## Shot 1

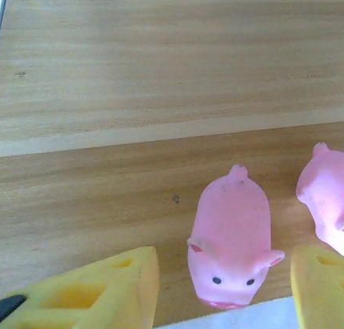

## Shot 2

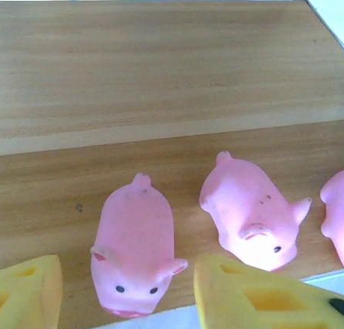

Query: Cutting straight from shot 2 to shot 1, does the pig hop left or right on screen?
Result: right
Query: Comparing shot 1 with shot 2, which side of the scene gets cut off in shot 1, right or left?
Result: right
